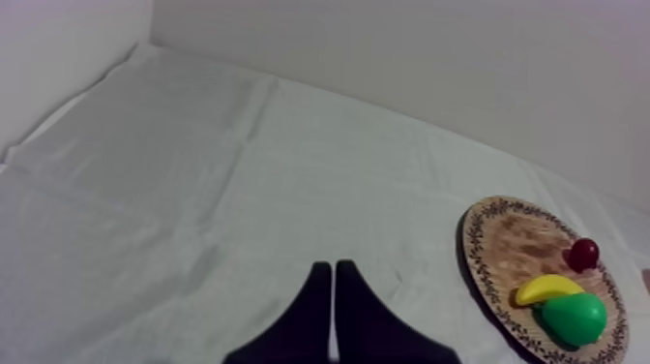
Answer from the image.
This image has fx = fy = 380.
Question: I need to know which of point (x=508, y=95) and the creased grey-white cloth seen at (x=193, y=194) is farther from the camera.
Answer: point (x=508, y=95)

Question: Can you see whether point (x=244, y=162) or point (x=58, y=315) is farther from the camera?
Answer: point (x=244, y=162)

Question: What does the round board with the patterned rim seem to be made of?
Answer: It seems to be made of wood, with a dark decorative pattern around its edge.

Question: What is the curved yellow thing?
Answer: It looks like a small toy banana.

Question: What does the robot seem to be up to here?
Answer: It may be getting ready to pick up or move toy fruit, though its gripper isn't holding anything in view.

